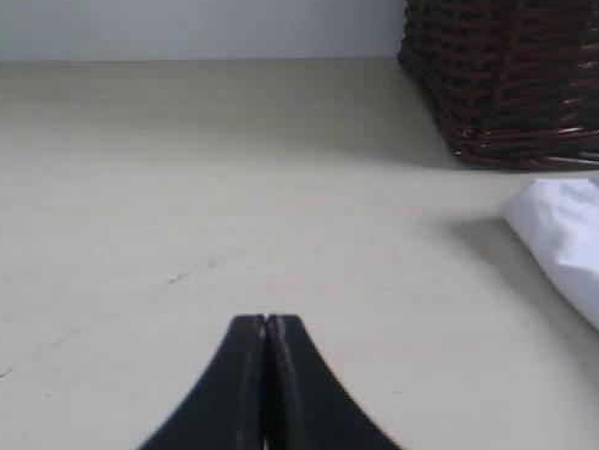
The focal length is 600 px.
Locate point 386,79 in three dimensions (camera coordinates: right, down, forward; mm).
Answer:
(91, -153, 633)

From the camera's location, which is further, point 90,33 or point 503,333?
point 90,33

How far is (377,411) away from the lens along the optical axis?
312mm

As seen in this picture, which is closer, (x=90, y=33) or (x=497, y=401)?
(x=497, y=401)

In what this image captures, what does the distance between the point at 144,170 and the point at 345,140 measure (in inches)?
6.93

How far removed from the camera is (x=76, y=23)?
0.62 meters

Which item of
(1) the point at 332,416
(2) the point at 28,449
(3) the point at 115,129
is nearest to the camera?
(1) the point at 332,416

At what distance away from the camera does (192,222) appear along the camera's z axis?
428 mm

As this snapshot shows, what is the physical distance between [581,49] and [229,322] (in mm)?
313

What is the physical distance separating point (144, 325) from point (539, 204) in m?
0.27

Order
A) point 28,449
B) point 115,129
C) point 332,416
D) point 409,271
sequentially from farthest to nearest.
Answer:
point 115,129 → point 409,271 → point 28,449 → point 332,416

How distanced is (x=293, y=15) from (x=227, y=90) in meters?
0.12

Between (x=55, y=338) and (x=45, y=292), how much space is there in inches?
1.60

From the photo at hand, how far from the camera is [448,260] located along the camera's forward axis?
0.41m

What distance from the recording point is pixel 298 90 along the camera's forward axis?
0.61 meters

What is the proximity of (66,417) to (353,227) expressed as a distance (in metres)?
0.22

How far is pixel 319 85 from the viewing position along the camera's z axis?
61.8 cm

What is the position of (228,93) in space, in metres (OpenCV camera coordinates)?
(-0.072, -0.133, 0.599)

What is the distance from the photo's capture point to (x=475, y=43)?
0.45 m

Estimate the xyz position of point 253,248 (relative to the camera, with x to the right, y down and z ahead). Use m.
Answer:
(-0.032, 0.016, 0.409)

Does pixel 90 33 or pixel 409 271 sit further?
pixel 90 33

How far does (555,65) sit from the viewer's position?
445 mm

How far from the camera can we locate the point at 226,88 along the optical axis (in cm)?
60.6
